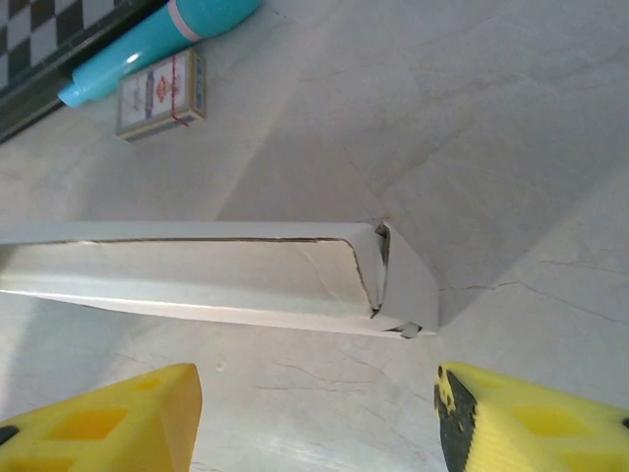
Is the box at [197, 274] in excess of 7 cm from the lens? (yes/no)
Yes
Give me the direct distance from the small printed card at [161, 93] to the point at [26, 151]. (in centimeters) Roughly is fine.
23 cm
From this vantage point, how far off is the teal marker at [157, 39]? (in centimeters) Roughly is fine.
33 cm
